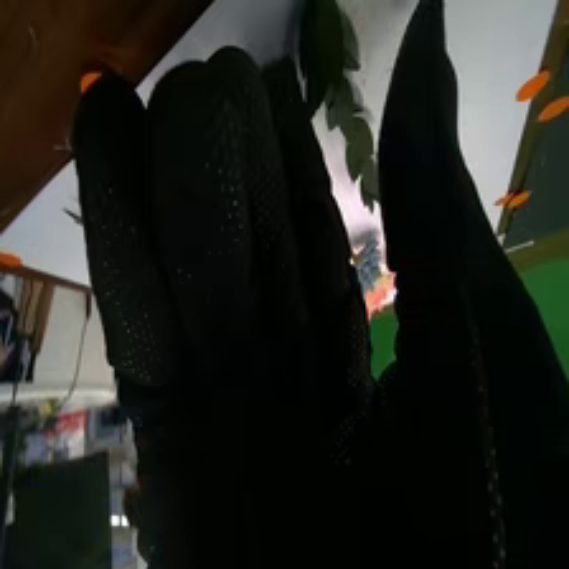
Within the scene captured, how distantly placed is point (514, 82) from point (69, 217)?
0.802 ft

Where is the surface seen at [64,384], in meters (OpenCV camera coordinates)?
(-0.473, 0.122, 0.605)

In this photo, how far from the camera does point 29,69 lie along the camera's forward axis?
10.5 centimetres

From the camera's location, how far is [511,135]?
168 millimetres

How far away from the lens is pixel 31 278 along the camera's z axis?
0.717ft

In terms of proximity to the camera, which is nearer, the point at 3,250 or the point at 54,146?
the point at 54,146

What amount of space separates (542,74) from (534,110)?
0.073ft

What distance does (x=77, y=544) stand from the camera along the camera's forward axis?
74.6 cm

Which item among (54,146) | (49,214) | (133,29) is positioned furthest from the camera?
(49,214)

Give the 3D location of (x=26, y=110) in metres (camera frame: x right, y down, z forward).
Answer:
(-0.107, -0.040, 0.117)

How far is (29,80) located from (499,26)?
184mm

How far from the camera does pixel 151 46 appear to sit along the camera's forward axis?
0.343ft

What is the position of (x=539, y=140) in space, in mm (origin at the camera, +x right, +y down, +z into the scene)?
(156, -49, 176)

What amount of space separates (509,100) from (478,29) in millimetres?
48

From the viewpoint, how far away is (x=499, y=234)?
0.955 feet

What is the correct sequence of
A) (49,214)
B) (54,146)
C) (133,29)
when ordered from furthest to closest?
1. (49,214)
2. (54,146)
3. (133,29)

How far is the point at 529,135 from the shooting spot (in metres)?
0.17

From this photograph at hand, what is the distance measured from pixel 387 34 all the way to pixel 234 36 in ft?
0.19

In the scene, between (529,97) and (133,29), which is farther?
(529,97)

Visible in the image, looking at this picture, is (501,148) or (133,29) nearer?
(133,29)

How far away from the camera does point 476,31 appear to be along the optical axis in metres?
0.12

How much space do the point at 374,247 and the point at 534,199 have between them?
0.14 m

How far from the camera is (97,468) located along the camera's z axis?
0.83 metres
